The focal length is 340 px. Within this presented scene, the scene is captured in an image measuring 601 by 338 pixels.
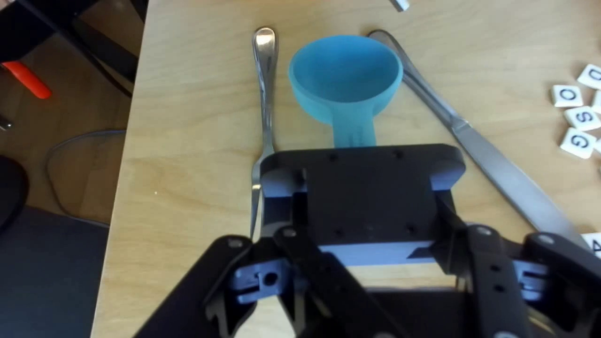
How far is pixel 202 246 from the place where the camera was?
0.768 ft

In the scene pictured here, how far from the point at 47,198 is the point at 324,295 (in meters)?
1.361

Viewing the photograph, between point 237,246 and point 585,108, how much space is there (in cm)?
28.0

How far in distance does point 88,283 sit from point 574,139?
1.146 m

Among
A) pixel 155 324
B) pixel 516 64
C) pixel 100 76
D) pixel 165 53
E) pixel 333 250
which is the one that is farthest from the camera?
pixel 100 76

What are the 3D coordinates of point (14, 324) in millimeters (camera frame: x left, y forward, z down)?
(793, 948, 420)

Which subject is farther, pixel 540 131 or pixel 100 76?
pixel 100 76

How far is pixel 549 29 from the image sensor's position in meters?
0.294

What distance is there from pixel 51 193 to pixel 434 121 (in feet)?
4.259

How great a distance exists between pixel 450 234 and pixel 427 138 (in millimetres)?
140

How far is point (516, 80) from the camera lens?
0.901 feet

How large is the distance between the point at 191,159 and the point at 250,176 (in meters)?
0.050

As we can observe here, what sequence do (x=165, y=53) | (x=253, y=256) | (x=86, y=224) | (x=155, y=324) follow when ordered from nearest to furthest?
(x=155, y=324)
(x=253, y=256)
(x=165, y=53)
(x=86, y=224)

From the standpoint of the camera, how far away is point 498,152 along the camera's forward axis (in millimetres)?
244

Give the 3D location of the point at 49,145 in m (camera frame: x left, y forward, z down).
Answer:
(0.911, 1.236, -0.092)

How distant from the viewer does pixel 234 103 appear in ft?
0.939

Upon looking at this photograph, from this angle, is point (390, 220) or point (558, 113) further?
point (558, 113)

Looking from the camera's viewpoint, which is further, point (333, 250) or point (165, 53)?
point (165, 53)

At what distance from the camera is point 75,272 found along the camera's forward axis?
3.283 ft

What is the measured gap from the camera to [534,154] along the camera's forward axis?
0.245m

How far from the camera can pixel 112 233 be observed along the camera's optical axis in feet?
0.799

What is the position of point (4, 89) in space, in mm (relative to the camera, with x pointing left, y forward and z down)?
(1186, 1370, -324)

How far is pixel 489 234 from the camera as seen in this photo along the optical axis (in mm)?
121
